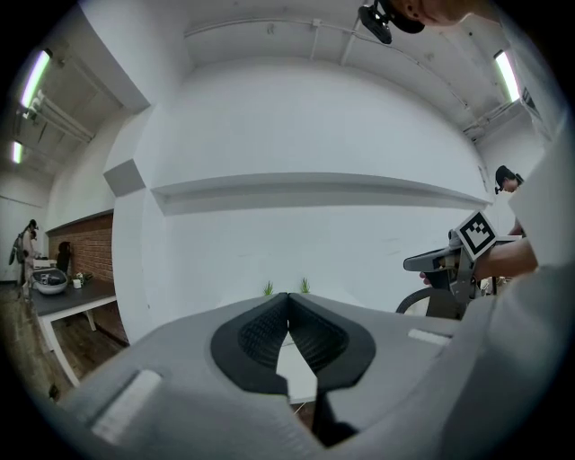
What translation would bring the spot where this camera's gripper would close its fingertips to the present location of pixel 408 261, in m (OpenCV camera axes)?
(0.248, 0.018, 0.116)

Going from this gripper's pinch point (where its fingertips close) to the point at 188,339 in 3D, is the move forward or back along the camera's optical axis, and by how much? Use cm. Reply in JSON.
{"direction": "back", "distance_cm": 6.3}

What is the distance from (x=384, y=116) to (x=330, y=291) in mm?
1555

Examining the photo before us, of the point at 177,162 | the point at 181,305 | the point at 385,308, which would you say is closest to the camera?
the point at 177,162

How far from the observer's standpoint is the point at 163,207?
0.786 meters

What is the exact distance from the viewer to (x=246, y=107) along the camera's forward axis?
2.495 ft

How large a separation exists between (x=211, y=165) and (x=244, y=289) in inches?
30.55

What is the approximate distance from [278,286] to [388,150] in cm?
125.2

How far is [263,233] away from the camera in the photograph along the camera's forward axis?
83.3cm

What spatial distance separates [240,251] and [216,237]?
184 millimetres

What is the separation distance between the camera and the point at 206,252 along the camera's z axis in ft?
2.610

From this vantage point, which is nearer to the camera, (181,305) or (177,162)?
(177,162)

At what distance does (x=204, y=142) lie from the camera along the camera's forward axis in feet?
2.322

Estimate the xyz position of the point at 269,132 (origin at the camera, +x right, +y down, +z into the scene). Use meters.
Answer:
(-0.107, -0.600, 0.741)

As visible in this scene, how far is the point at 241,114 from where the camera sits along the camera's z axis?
2.458 feet

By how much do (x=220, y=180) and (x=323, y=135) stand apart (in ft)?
2.326

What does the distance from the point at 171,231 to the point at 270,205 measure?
0.742 m

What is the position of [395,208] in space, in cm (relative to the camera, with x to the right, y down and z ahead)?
(88.2, -15.8, 92.5)

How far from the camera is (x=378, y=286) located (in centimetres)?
84.3

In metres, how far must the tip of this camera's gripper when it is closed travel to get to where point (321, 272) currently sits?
0.780

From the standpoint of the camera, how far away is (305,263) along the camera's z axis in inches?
32.53

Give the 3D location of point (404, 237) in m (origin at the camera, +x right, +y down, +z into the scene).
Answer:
(0.960, 0.077, 0.903)

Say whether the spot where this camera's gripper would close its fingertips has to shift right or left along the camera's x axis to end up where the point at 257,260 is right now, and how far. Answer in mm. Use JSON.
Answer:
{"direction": "left", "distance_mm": 191}

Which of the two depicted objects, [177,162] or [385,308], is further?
[385,308]

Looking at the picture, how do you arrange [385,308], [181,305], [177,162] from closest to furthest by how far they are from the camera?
[177,162], [181,305], [385,308]

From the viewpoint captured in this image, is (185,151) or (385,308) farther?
(385,308)

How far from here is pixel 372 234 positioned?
883 mm
